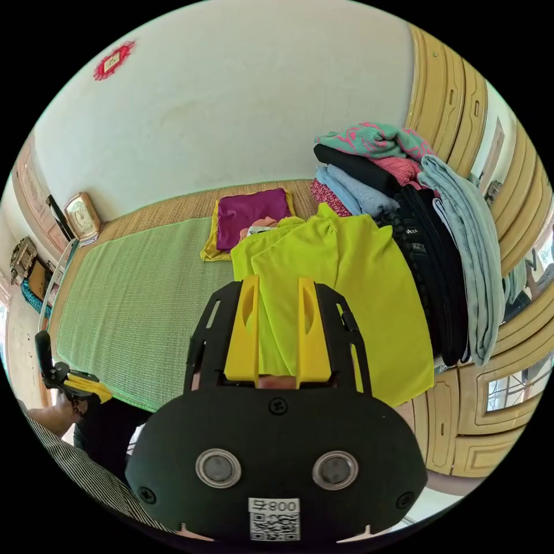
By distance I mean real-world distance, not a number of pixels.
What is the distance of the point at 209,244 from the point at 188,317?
260 mm

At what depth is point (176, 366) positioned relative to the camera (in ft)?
1.171

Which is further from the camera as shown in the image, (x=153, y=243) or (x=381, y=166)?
(x=153, y=243)

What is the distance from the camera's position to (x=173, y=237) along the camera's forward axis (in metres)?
0.601

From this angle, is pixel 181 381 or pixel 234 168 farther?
pixel 234 168

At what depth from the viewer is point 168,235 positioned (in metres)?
0.608

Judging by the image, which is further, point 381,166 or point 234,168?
point 234,168

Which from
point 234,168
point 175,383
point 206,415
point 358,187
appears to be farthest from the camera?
point 234,168

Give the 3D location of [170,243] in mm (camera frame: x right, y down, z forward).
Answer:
(-456, -163, 582)

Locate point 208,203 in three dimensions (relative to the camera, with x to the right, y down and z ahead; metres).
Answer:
(-0.362, -0.407, 0.735)

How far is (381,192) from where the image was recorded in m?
0.376

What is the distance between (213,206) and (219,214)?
16.8cm

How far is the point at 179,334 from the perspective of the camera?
1.322 feet

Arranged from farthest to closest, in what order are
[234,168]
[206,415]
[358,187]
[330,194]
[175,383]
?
1. [234,168]
2. [330,194]
3. [358,187]
4. [175,383]
5. [206,415]

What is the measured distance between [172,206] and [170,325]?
0.704m

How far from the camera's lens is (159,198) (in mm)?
761

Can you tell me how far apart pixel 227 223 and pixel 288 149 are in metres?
0.560

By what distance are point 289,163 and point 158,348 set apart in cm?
103.2

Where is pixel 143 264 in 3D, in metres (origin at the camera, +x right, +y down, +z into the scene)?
(-0.559, -0.077, 0.530)

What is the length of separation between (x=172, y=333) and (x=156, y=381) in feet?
0.510

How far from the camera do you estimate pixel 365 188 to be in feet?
1.361

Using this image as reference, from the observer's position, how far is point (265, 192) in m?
0.690

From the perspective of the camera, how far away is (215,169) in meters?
0.721
